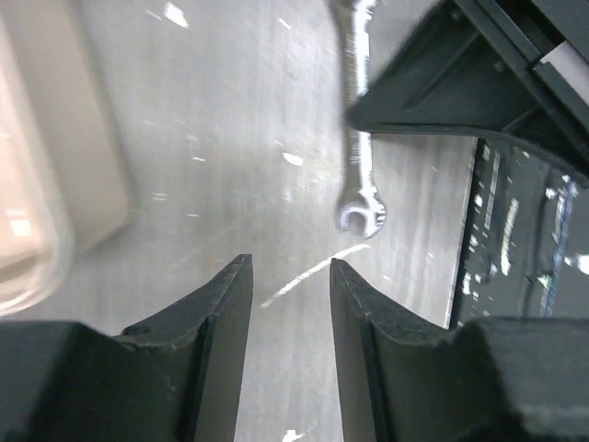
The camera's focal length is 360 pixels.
closer to camera: point (61,258) or point (565,271)? Tell me briefly. From the camera's viewpoint, the closer of point (61,258) and point (565,271) is point (61,258).
Tell me how far it is between point (148,282) and point (565,271). [mm] Tell me briefly. Taking depth into account, point (148,282) and point (565,271) are 277 millimetres apart.
depth of point (124,298)
[mm] Tell me briefly. Relative to the camera, point (124,298) sits at a depth of 229 millimetres.
